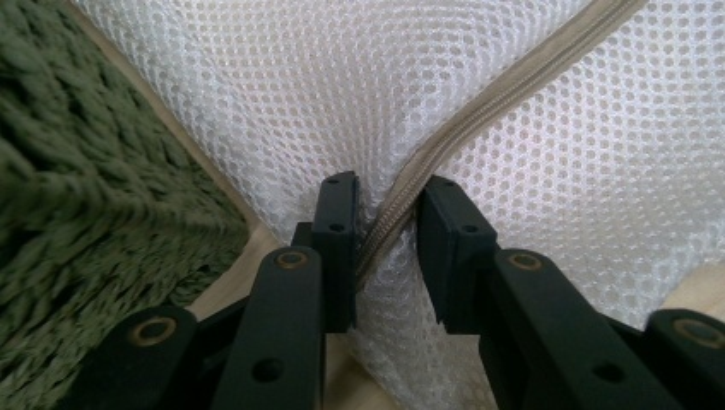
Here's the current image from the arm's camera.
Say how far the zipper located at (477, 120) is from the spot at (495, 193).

2.2 cm.

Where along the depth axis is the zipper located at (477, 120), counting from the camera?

10.6 cm.

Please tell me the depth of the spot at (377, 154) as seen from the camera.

10.5 cm.

